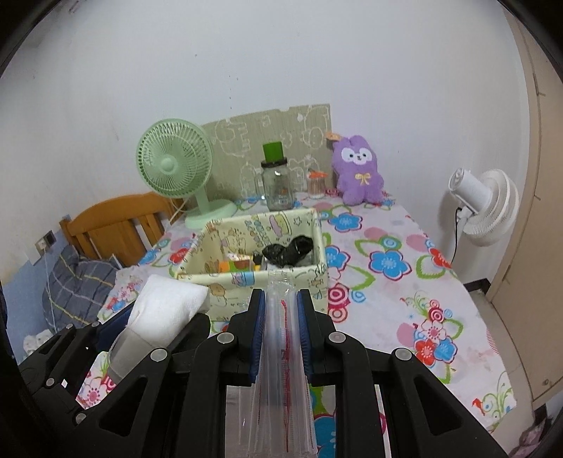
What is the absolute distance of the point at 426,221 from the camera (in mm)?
735

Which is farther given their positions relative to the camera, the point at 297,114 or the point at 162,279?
the point at 297,114

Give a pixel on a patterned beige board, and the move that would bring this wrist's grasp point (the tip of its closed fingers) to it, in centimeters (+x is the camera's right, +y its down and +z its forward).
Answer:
[246,147], offset (-10.9, -34.0, 51.9)

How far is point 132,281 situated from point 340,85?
78.9cm

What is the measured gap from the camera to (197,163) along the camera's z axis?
47.2 centimetres

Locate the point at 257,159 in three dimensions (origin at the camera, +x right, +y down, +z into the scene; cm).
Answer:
(-7.3, -26.7, 67.0)

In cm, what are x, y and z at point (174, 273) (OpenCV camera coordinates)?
(-23.4, 7.0, 43.6)

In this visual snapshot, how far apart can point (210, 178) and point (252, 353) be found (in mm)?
730

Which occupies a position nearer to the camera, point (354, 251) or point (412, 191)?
point (354, 251)

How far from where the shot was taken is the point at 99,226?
31.58 inches

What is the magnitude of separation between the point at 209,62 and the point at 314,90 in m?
0.35

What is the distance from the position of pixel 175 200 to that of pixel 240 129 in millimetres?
342

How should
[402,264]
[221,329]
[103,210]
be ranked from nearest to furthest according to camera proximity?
[221,329] → [402,264] → [103,210]

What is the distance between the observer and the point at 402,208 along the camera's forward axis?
52.0 cm

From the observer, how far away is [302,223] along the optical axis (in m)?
0.37

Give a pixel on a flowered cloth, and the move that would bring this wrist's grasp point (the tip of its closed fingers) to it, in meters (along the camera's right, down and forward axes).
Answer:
(397,267), offset (0.208, 0.010, 0.213)

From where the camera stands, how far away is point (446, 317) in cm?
23.1

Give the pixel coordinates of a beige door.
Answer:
(542, 218)

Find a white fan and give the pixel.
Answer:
(487, 207)

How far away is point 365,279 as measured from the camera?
0.33 meters

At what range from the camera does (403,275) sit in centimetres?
32.2
